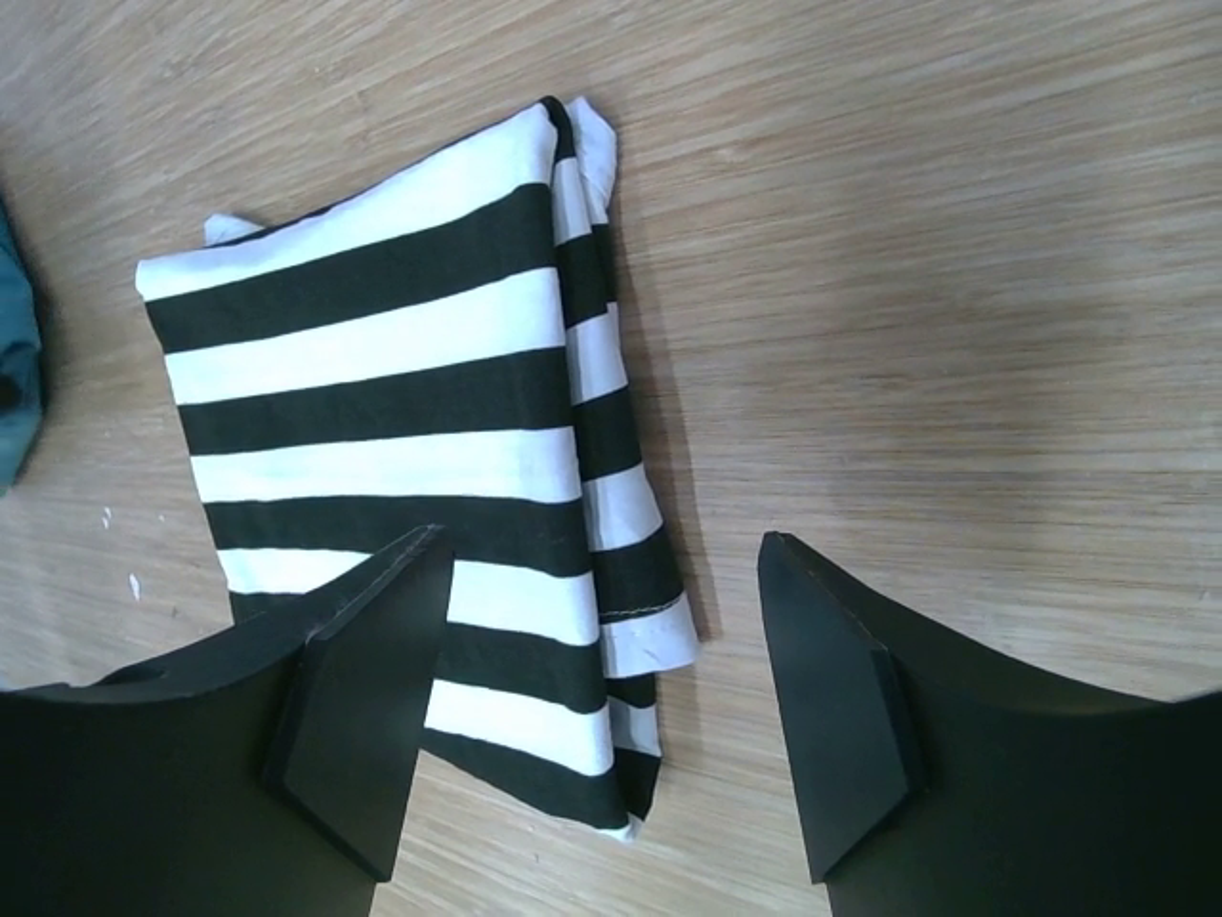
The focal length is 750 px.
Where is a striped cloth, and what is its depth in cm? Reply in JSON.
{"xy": [396, 362], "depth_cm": 22.2}
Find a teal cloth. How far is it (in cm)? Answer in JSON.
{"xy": [20, 329], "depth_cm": 39.6}
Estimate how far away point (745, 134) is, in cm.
16.8
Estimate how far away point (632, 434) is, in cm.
19.0
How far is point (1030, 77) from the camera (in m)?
0.135
